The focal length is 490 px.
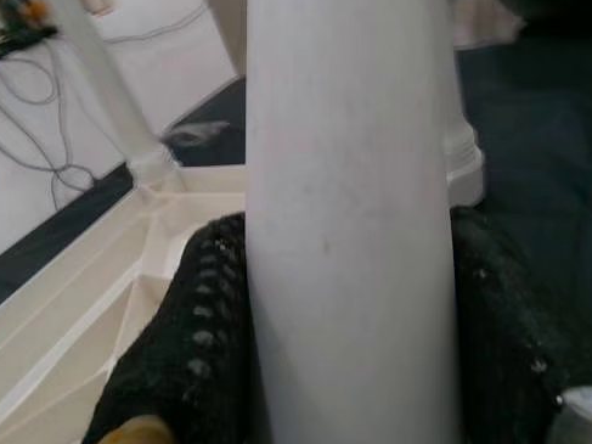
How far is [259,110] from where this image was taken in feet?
0.260

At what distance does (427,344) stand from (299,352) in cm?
1.8

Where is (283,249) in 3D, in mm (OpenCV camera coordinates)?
(-2, 4, 74)

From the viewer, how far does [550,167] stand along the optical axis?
1.347 feet

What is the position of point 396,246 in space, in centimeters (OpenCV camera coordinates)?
(1.4, 0.3, 7.0)

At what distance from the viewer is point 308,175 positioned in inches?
2.85

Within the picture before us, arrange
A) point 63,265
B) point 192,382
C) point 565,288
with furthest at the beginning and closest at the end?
point 63,265 > point 565,288 > point 192,382

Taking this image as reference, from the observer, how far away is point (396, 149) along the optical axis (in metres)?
0.071

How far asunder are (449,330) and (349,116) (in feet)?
0.116

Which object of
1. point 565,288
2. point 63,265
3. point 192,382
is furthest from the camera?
point 63,265

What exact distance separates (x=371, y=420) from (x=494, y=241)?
3.2cm

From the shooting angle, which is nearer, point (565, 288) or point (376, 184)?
point (376, 184)

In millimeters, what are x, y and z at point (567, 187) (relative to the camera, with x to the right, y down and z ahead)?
(213, -27, 384)

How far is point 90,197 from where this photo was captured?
619 millimetres

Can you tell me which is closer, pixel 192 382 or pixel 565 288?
pixel 192 382

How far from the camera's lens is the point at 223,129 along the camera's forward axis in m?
0.693

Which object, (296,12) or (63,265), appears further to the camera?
(63,265)

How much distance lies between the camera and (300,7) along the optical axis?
0.074 m

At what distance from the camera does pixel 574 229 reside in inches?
13.63

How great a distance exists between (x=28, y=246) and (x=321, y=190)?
58.3 cm

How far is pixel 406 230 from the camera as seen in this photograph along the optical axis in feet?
0.233
